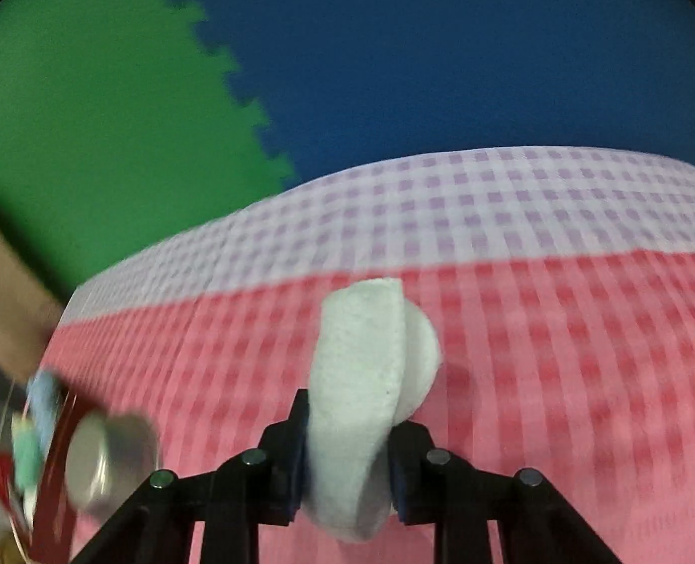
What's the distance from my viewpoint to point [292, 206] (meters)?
Roughly 0.315 m.

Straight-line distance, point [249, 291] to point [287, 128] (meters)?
Roughly 0.173 m.

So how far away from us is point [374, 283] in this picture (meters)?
Roughly 0.109 m.

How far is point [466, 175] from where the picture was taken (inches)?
Roughly 10.0 in.

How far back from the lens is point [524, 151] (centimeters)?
Roughly 25.1 cm.

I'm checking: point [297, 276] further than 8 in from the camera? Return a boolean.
True

